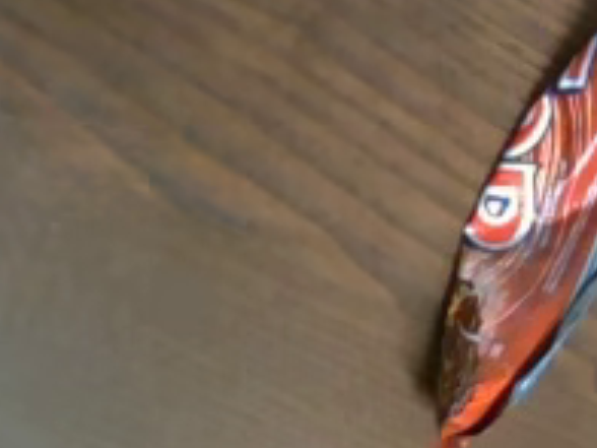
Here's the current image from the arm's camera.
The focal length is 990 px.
What is the distance between the camera and the spot at pixel x=199, y=196?
[1] 33 centimeters
[2] 19 centimeters
[1] 33 centimeters
How far away does the spot at pixel x=339, y=202 sit from the point where this was shot?
[1] 21 centimeters
[2] 34 centimeters
[3] 55 centimeters
[4] 13 centimeters
[2] 34 centimeters
How far from the camera would you say the spot at pixel x=309, y=251 is?
[1] 70 centimeters
[2] 34 centimeters
[3] 17 centimeters
[4] 8 centimeters
[2] 34 centimeters
What depth would a depth sensor at the camera report for the spot at pixel x=394, y=269?
[1] 35 centimeters
[2] 67 centimeters
[1] 35 centimeters
What's the length of the vector from the spot at pixel x=394, y=269 to the spot at pixel x=339, y=202?
[1] 2 centimeters
[2] 3 centimeters
[2] 3 centimeters
For this image, is the spot at pixel x=211, y=412 less than 20 centimeters away from the camera?
[1] No
[2] Yes
[1] No
Is the spot at pixel x=245, y=62 less than 20 centimeters from the camera?
[1] Yes
[2] No
[2] No
The spot at pixel x=351, y=373 is how far from the camera?
[1] 19 centimeters
[2] 35 centimeters
[2] 35 centimeters
